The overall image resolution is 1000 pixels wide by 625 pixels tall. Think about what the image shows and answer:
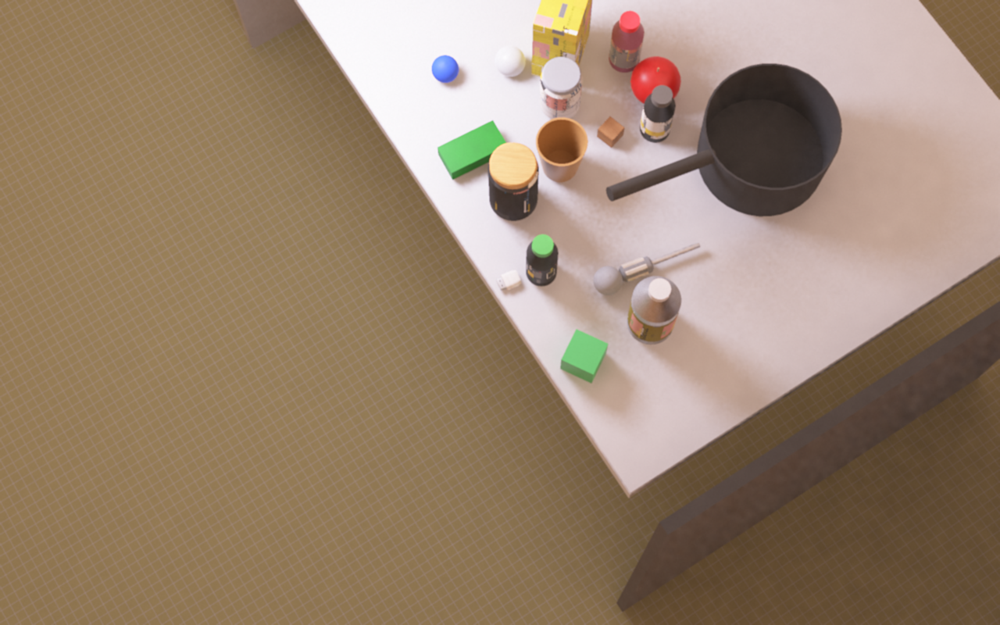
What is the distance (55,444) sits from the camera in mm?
3014

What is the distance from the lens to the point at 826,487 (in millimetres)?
2976

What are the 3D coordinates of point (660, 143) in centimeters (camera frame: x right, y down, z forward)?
(24.4, -25.8, 236.1)

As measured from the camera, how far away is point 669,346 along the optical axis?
89.18 inches

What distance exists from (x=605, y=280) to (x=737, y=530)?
29.12 inches

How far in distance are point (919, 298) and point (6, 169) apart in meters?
1.884

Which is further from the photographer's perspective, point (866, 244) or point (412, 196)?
point (412, 196)

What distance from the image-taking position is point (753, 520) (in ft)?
9.264

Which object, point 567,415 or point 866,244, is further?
point 567,415

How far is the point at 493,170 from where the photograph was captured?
2.200m

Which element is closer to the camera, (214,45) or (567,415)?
(567,415)

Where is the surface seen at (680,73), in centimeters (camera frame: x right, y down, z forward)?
(27.9, -36.9, 239.6)

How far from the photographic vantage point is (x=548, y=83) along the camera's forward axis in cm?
227.9

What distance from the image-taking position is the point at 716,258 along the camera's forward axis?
90.75 inches

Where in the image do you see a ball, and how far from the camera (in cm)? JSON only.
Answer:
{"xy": [444, 69], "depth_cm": 235.7}

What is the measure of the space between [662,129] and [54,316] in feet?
4.596

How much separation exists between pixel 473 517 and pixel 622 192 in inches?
38.77

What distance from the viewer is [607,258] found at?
2.306 metres
